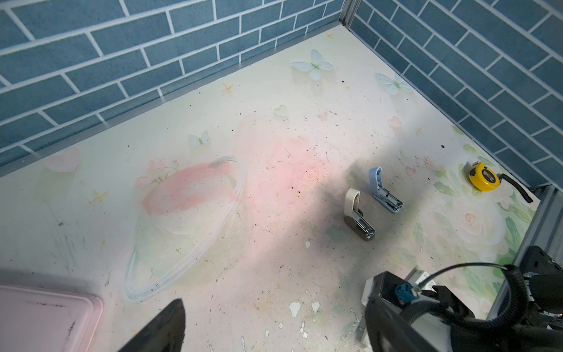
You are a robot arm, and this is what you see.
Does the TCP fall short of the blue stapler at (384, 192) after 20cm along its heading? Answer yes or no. Yes.
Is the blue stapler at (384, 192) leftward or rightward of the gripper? Right.
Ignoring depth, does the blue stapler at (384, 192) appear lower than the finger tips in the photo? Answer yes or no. No.
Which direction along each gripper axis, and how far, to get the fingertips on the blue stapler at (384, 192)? Right: 23.1cm, down: 9.5cm and forward: 29.6cm.
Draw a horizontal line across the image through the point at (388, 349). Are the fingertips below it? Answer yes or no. No.
